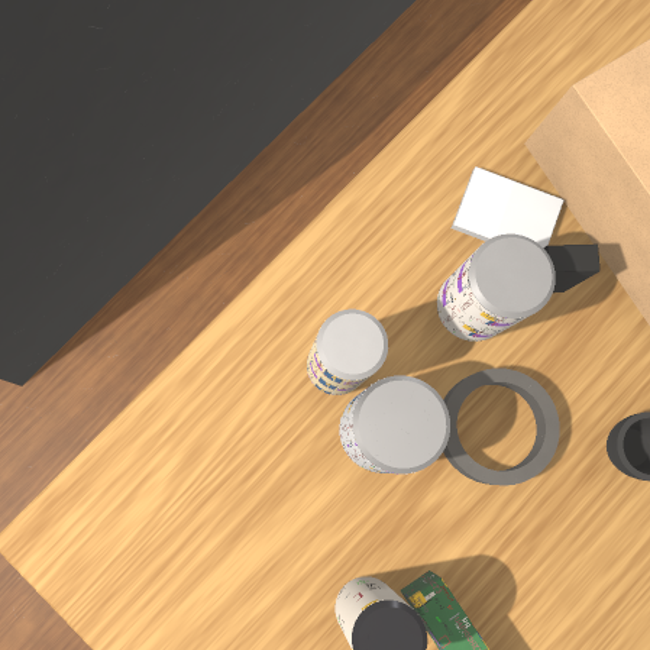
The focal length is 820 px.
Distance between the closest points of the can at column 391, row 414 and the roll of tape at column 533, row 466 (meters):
0.012
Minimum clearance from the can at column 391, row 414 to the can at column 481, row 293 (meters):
0.070
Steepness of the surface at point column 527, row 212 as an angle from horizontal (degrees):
0
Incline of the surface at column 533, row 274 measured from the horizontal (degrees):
0
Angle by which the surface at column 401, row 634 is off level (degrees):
0
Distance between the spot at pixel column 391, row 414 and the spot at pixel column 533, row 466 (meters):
0.163
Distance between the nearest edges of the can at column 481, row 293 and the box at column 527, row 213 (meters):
0.028
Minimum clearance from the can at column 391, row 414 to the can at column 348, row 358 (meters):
0.005
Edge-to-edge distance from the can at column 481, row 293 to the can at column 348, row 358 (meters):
0.076
